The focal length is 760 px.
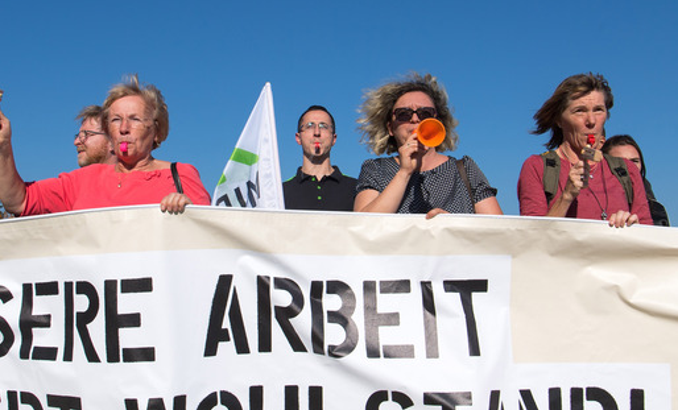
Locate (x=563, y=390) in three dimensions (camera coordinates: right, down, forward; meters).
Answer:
(0.97, 0.80, 3.36)

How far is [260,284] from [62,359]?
92cm

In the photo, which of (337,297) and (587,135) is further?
(587,135)

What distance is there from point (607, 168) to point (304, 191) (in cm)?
244

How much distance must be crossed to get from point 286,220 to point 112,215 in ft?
2.55

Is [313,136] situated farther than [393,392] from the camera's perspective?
Yes

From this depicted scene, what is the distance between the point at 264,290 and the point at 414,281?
67 centimetres

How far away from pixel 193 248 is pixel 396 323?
37.6 inches

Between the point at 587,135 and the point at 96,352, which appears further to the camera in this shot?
the point at 587,135

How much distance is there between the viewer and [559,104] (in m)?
4.27

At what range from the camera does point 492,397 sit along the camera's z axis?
3347 mm

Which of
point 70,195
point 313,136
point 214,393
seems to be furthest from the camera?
point 313,136

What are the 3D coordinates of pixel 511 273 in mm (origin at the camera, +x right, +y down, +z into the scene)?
(771, 305, 3440)

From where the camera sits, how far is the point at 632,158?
581cm

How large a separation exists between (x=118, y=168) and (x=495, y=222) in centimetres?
198

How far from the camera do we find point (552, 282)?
3.44 m

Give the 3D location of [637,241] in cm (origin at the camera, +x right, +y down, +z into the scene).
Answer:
(135, 16, 347)

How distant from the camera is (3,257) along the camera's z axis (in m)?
3.50

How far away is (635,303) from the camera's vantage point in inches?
135

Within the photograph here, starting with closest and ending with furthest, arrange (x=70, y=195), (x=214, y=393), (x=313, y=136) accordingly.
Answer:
(x=214, y=393) < (x=70, y=195) < (x=313, y=136)

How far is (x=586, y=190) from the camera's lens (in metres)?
4.05

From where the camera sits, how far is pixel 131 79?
14.0 ft

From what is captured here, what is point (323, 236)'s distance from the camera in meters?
3.44
